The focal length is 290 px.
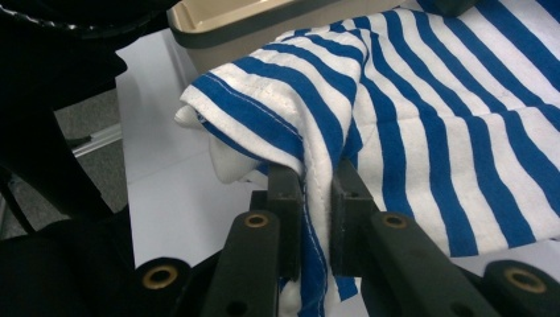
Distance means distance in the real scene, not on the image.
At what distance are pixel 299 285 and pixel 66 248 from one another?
12.12 inches

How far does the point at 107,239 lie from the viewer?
0.997 feet

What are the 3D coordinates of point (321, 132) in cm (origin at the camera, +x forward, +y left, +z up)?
(9.7, -1.4, 0.9)

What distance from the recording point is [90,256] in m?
0.28

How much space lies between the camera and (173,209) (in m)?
0.26

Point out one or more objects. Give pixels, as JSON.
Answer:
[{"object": "cloth", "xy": [423, 112]}]

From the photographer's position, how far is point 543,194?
0.12 meters

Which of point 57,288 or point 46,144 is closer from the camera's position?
point 57,288

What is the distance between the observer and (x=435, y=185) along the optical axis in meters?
0.13

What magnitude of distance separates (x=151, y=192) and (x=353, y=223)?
0.24m

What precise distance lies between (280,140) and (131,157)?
0.25 metres

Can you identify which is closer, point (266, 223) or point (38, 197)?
point (266, 223)

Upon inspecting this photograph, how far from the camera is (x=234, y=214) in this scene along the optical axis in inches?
9.76

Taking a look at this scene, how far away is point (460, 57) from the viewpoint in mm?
169

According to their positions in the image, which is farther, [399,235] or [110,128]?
[110,128]

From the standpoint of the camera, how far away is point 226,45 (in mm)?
260

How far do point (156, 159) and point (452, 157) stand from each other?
26.2 cm

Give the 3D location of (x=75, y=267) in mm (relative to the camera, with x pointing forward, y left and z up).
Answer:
(272, 194, -105)
